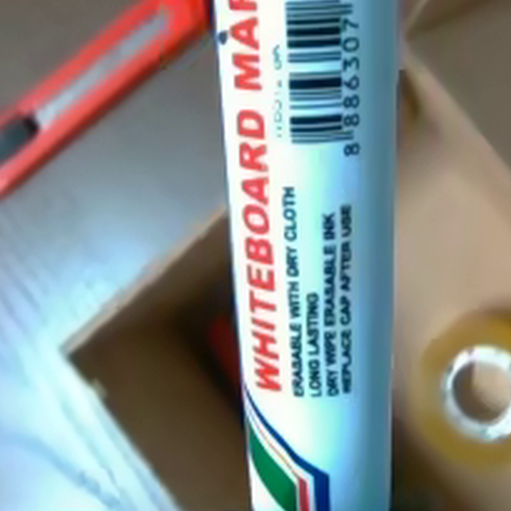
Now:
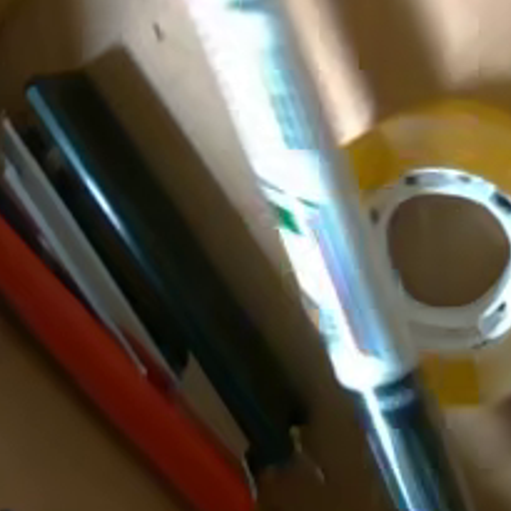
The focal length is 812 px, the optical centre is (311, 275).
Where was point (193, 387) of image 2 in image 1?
hidden
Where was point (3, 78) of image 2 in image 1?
hidden
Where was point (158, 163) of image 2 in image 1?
hidden
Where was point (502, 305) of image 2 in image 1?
out of view
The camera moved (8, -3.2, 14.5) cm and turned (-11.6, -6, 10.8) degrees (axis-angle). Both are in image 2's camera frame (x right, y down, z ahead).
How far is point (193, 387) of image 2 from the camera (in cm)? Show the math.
Same point in image 1: hidden, so can't triangulate
Depth by eye ≈ 17.9 cm
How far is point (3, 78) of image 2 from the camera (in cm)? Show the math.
Same point in image 1: hidden, so can't triangulate
Depth by eye ≈ 17.8 cm
